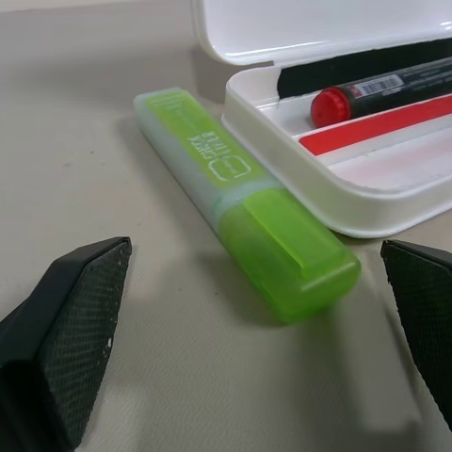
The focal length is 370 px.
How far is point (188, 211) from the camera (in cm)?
12.6
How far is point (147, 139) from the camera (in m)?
0.155
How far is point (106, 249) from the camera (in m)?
0.089
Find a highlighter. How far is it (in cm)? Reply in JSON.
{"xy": [244, 217], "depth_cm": 10.6}
